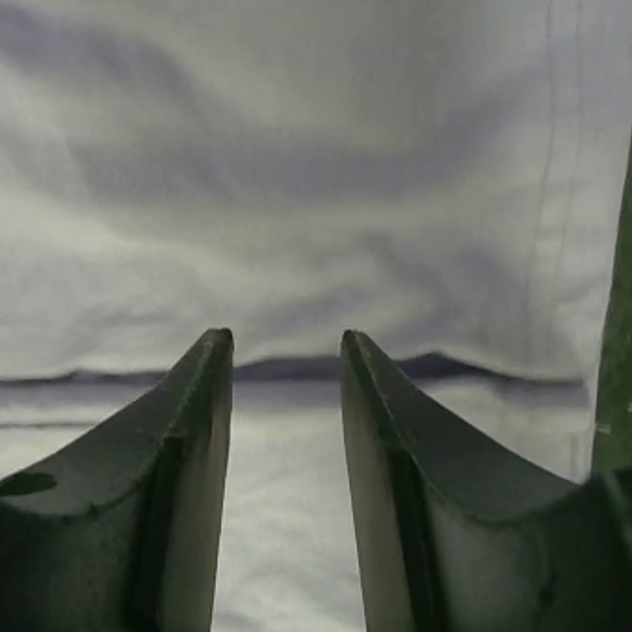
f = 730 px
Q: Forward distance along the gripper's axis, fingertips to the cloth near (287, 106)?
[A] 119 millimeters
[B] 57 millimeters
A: B
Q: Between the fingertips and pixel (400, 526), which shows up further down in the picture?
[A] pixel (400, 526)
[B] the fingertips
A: A
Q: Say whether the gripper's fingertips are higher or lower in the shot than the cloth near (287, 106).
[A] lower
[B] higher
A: A
